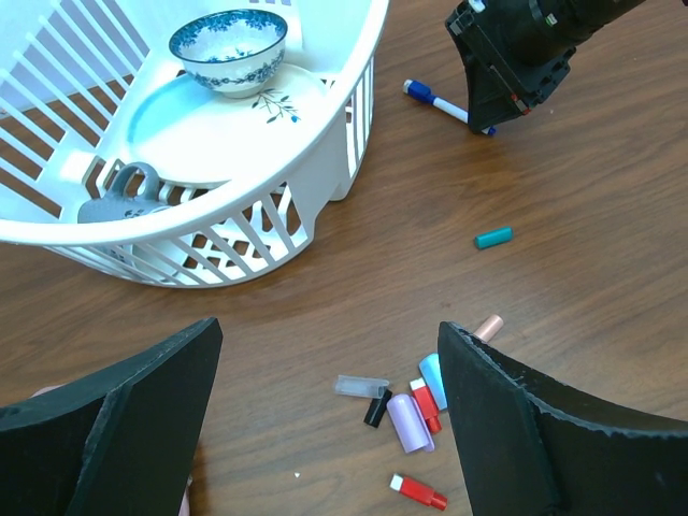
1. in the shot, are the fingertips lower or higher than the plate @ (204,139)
lower
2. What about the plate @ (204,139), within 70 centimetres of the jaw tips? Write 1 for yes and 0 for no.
1
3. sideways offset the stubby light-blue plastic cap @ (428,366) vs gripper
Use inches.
2.7 inches to the right
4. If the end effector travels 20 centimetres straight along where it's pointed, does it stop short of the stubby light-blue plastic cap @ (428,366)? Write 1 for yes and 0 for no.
0
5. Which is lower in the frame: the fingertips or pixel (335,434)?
pixel (335,434)
